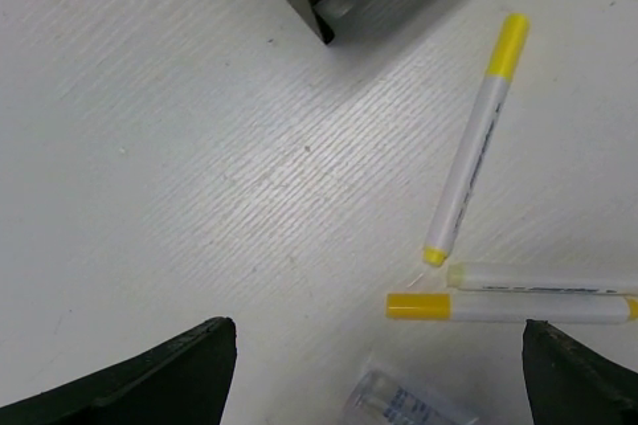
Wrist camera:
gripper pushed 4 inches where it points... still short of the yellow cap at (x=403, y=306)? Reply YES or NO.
NO
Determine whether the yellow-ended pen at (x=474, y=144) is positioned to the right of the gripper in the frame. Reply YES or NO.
YES
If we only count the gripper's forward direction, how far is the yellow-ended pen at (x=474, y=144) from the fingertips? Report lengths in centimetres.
About 12.5 centimetres
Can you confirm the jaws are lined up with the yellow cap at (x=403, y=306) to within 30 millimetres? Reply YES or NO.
NO
